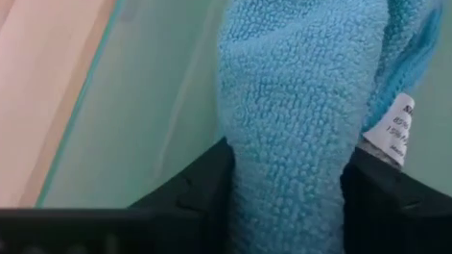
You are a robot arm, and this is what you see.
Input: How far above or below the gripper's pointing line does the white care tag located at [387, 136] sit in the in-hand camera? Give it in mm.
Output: up 4 millimetres
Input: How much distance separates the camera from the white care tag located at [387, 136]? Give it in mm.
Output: approx. 105 millimetres
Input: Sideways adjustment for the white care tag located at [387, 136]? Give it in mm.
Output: right 36 millimetres
